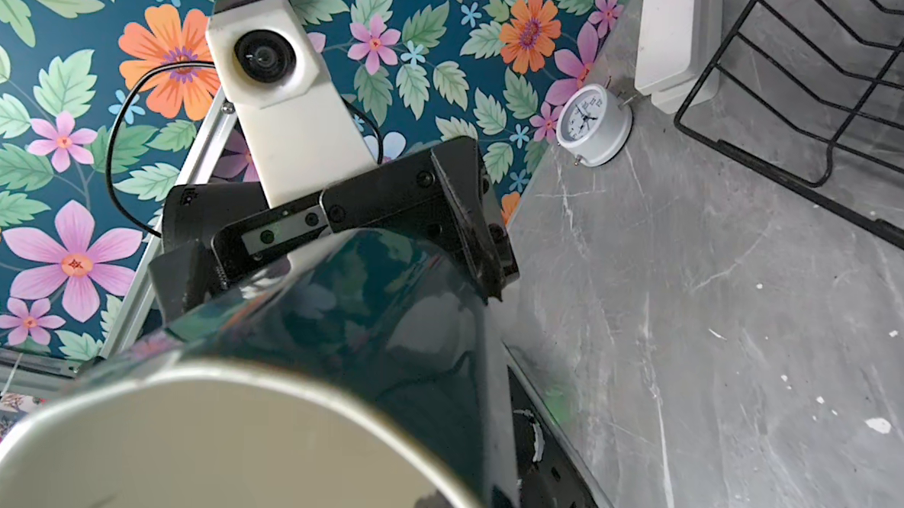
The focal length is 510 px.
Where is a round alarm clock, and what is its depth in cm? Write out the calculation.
Position in the image: (593, 127)
Edges: (571, 152), (616, 96)
Apparent size = sqrt((616 - 571)^2 + (152 - 96)^2) = 72 px
Real size ≈ 8.0 cm
Depth = focal length * real size / apparent size = 510 * 8.0 / 72 = 56.7 cm
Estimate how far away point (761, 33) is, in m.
0.508
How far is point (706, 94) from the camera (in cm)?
52.7
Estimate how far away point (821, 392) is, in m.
0.365
